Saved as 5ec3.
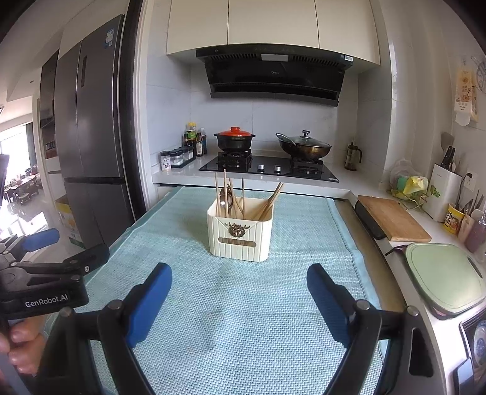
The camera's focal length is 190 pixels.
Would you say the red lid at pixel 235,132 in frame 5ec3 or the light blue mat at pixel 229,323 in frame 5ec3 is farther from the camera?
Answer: the red lid
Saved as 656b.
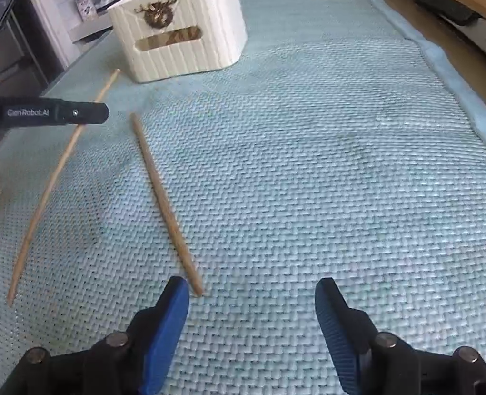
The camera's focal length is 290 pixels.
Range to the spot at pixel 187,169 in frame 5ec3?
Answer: 106.6 cm
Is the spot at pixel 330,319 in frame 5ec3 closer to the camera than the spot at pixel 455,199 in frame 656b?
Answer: yes
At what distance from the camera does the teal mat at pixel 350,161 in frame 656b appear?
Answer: 21.5 cm
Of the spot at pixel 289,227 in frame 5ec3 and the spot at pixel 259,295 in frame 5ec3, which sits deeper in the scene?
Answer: the spot at pixel 289,227 in frame 5ec3
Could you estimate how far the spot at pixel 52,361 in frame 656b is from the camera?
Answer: 6.4 cm
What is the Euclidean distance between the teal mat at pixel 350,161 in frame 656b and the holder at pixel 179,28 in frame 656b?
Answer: 26.3 cm
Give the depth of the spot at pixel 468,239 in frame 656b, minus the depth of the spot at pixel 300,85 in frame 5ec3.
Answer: -91.1 cm
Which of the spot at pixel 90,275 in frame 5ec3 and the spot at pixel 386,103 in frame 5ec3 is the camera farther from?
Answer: the spot at pixel 386,103 in frame 5ec3
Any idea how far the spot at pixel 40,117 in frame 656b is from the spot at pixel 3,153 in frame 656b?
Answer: 39.7 cm
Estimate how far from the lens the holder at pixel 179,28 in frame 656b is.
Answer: 31.3 cm
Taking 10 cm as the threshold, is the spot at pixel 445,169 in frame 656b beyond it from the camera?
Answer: yes
